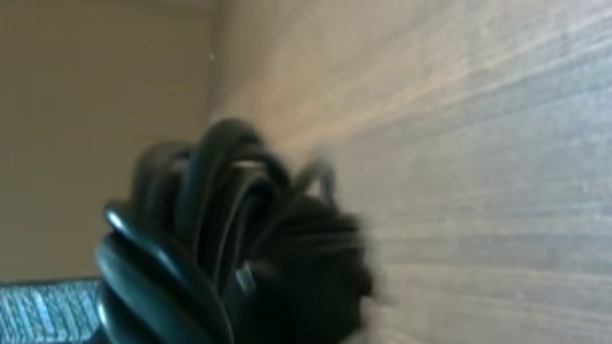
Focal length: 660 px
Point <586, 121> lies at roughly 255 mm from the camera.
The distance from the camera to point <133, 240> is 84 mm.
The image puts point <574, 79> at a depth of 262 mm.
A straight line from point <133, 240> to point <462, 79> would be 273 mm long.
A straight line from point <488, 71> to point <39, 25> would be 748 mm long.
